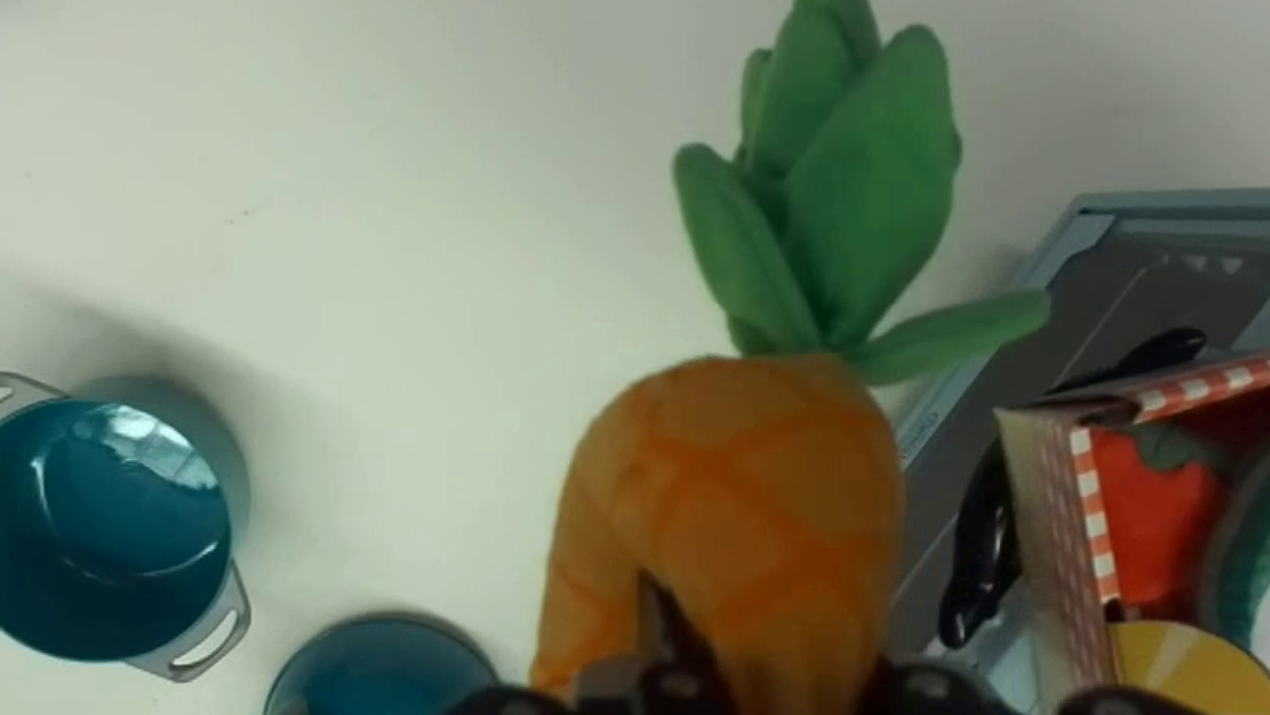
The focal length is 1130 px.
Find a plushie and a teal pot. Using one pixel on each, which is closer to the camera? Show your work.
Plushie: at (736, 479), depth ≈ 14.9 cm
Teal pot: at (91, 476), depth ≈ 53.1 cm
Compare the depths: 14.9 < 53.1
Closer: plushie
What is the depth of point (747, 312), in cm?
18.6
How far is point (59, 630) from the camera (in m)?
0.492
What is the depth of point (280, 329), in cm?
52.8
